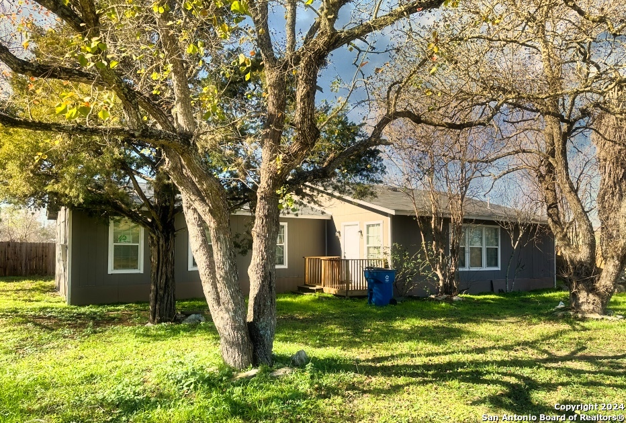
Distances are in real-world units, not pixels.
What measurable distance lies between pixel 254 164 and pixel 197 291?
714cm

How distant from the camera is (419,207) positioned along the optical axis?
1391 cm

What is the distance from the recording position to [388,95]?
6969 millimetres

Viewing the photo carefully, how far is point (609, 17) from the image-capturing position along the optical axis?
6.98 metres

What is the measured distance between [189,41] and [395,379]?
4636 millimetres

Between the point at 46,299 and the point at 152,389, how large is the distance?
10.4 meters

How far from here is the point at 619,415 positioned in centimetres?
411

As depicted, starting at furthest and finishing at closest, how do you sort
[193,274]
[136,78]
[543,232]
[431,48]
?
[543,232], [193,274], [136,78], [431,48]

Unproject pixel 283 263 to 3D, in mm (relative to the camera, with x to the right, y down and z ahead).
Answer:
(-1023, 1781, 15234)

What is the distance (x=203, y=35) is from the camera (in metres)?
6.34

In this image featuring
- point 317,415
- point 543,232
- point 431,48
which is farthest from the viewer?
point 543,232

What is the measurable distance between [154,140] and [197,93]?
8.24 feet

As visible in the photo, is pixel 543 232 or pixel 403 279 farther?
pixel 543 232

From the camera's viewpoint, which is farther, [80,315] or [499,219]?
[499,219]

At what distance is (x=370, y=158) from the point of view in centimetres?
990

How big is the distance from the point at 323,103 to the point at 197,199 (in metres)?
4.16

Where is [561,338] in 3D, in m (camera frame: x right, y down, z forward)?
(4.33, 2.22, 7.76)

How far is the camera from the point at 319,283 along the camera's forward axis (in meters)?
14.9

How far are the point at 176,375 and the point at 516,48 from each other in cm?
722

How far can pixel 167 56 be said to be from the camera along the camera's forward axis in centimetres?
525

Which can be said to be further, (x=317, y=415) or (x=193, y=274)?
(x=193, y=274)

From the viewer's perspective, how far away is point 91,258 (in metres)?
11.9

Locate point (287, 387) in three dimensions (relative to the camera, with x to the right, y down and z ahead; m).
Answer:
(-0.26, 1.83, 4.61)
